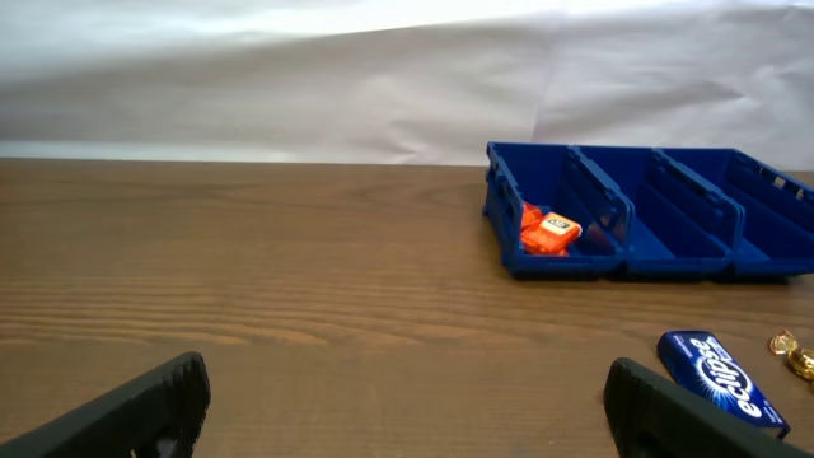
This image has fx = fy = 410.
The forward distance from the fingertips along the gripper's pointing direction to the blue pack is 6 inches.
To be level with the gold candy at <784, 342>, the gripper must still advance 8 inches.
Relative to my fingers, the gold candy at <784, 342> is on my right.
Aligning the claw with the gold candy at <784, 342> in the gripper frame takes 12 inches to the right and 6 inches down.
